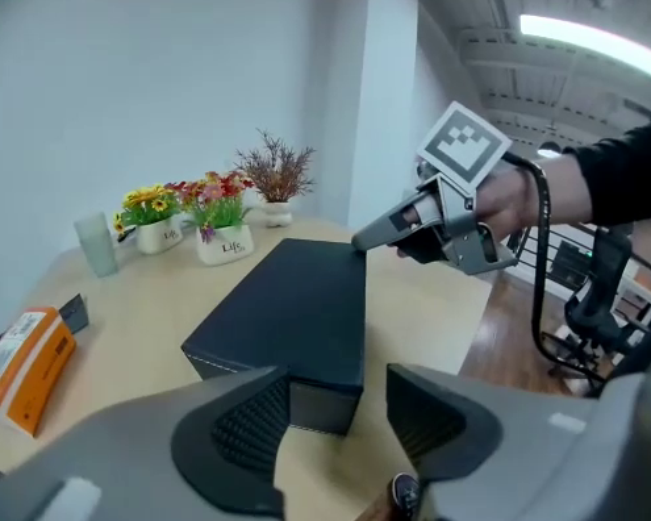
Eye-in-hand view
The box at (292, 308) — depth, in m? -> ~0.130 m
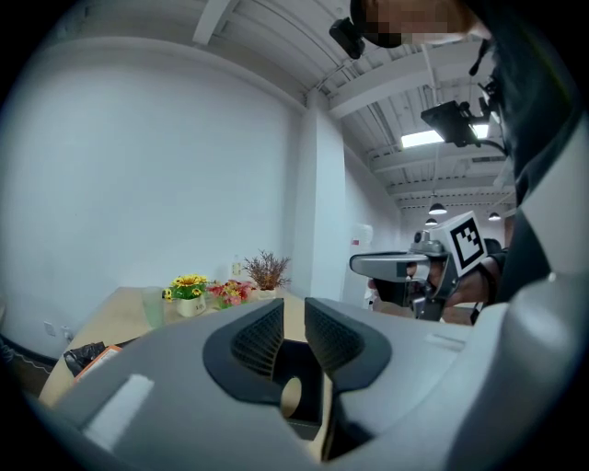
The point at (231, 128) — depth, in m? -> ~0.896 m
